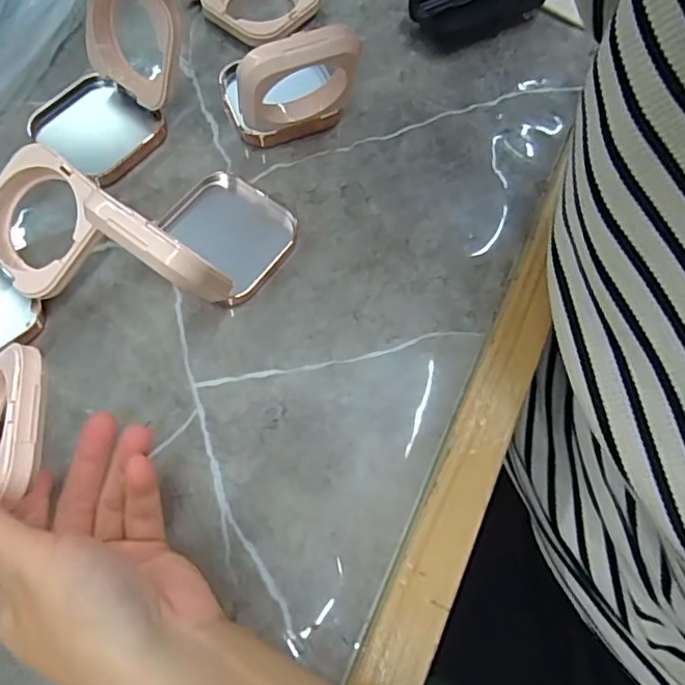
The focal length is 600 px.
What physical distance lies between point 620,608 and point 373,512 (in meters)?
0.14

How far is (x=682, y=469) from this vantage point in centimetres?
25.1

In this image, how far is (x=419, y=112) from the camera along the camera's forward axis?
1.407 ft

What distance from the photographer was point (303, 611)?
0.31 m

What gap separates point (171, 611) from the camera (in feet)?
0.76

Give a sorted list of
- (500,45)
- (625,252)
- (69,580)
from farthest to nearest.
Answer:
(500,45)
(625,252)
(69,580)

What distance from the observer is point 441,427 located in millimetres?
352

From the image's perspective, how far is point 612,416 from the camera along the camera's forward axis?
0.893 ft

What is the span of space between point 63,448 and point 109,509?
6.8cm

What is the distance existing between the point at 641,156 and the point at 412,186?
0.19 m

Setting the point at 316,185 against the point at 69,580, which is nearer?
the point at 69,580

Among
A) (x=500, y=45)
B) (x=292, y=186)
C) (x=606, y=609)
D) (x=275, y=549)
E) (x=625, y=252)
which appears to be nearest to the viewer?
(x=625, y=252)

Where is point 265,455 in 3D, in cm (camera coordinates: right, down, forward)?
(-4.4, 6.2, 33.7)

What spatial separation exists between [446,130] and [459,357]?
0.17 m

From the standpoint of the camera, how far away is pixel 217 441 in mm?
337

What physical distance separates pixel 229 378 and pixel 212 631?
0.486 ft

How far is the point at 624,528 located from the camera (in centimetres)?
32.2

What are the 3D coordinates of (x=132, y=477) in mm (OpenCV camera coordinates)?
(-93, 59, 265)

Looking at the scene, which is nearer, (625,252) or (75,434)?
(625,252)

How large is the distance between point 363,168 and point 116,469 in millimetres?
252

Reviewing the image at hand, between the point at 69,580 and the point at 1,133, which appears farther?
the point at 1,133

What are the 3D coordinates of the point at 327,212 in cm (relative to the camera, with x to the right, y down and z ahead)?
(-1.0, -8.8, 39.4)

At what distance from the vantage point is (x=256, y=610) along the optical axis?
0.31 m
